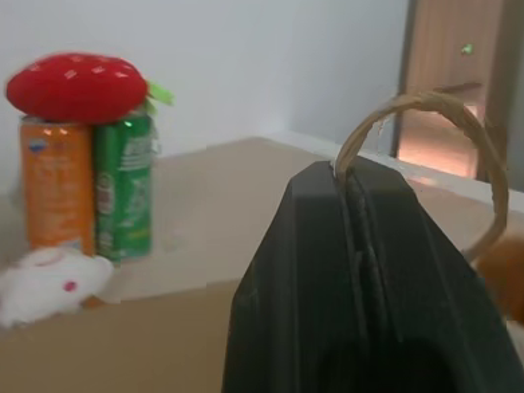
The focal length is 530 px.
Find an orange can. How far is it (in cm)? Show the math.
Pixel: (55, 149)
Endpoints: (24, 187), (93, 184)
Span in the image = √((93 − 24)² + (187 − 184)²) = 69 px
Actual span ≈ 5.6 cm
Distance from the camera = focal length × actual span / span in the image = 530 × 5.6 / 69 = 43.0 cm
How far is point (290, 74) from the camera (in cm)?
99.5
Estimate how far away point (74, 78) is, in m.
0.433
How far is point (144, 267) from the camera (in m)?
0.494
